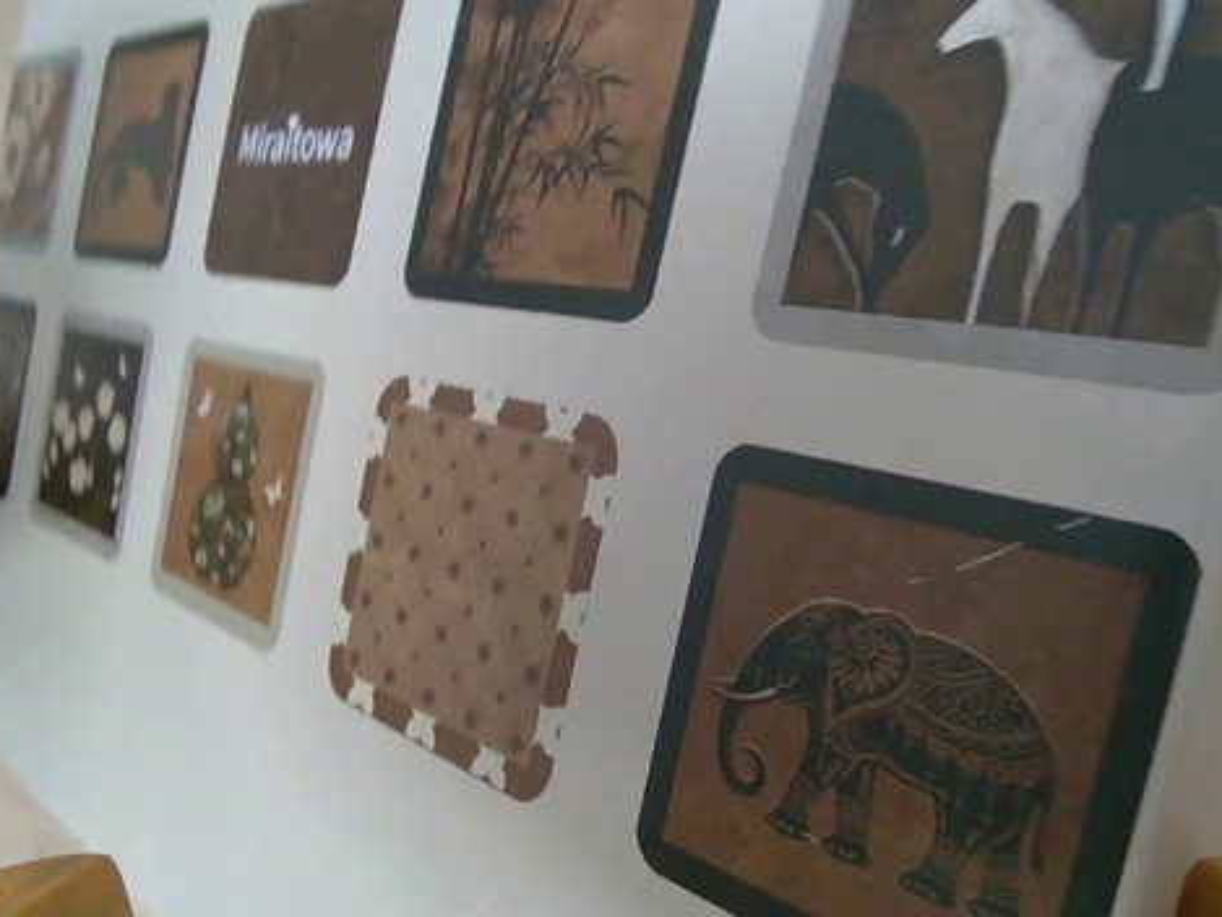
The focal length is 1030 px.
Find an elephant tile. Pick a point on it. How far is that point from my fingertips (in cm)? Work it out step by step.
Where the fingertips would meet: at (645, 905), depth ≈ 9.4 cm
Elephant tile: at (918, 686), depth ≈ 8.0 cm
Forward = object depth − fingertip depth = 8.0 − 9.4 = -1.4 cm
Right of the fingertips ≈ 2.1 cm
Down from the fingertips ≈ -2.2 cm
Straight-line distance = √(forward² + right² + down²) = √((-1.4)² + 2.1² + (-2.2)²) = 3.3 cm
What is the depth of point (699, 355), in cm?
9.5
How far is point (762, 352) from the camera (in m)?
0.090
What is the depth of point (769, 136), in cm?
9.1
